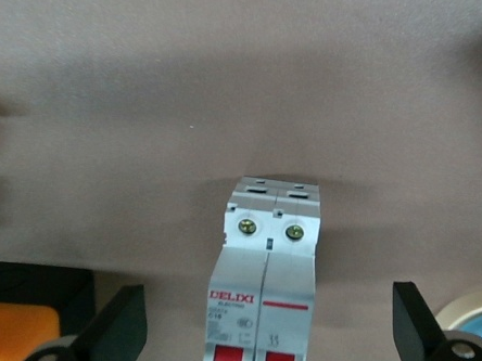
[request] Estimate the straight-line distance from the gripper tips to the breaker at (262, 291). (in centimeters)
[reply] About 2.7 centimeters straight-line.
